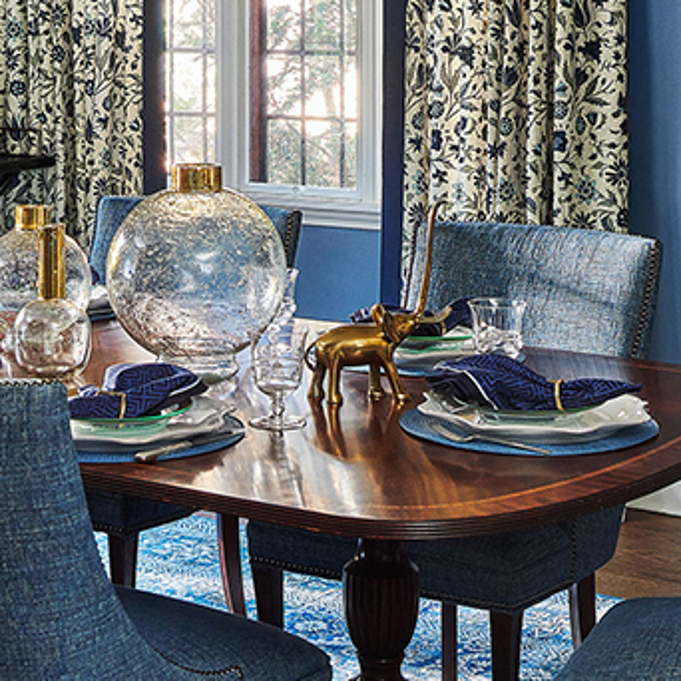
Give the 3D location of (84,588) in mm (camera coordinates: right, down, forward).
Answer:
(-290, 281, 1982)

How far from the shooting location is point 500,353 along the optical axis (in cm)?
279

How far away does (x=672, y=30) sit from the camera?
15.6ft

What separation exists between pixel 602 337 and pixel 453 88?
5.70 feet

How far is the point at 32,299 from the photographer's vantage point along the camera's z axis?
2.97m

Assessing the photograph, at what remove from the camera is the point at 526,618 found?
3.97 metres

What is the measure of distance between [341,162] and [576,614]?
97.7 inches

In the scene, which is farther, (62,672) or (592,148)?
(592,148)

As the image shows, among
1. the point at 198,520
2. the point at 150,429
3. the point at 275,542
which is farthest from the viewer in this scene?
the point at 198,520

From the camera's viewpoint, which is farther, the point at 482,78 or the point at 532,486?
the point at 482,78

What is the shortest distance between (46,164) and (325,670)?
3.34 metres

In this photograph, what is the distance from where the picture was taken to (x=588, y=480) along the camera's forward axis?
225cm

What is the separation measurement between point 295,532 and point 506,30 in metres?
2.18

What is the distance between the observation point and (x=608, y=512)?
3149 millimetres

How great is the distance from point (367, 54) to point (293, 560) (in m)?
2.60

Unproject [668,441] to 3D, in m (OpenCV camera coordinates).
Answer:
(0.45, 0.14, 2.45)

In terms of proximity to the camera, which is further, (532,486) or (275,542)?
(275,542)

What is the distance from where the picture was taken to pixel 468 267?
349cm

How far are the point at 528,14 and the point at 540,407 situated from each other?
252cm

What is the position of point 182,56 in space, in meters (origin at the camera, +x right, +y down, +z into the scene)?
(-0.51, -0.92, 5.67)

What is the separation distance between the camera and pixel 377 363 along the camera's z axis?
2.65 meters

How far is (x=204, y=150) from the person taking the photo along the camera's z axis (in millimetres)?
5705

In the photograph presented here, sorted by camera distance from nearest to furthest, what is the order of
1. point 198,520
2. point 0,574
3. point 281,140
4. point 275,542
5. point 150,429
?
point 0,574
point 150,429
point 275,542
point 198,520
point 281,140
